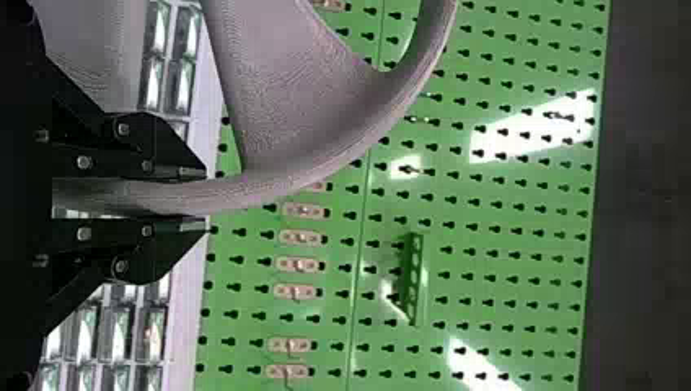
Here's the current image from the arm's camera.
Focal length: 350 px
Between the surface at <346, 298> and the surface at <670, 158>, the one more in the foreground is the surface at <346, 298>.
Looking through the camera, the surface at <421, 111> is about 69cm away.
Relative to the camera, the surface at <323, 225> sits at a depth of 66cm.
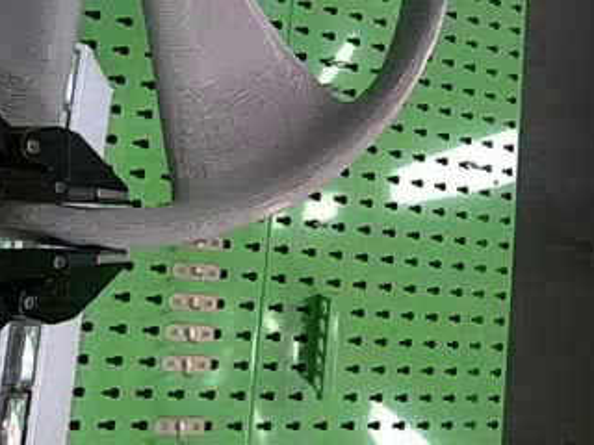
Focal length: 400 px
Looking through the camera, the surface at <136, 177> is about 64cm away.
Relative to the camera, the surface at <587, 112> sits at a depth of 94cm.
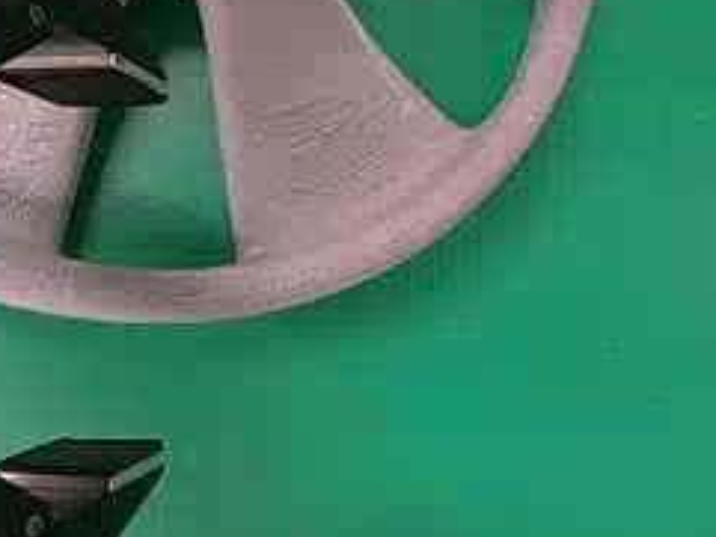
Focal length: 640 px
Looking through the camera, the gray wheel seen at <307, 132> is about 22cm away.
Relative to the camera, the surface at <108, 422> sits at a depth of 22cm.
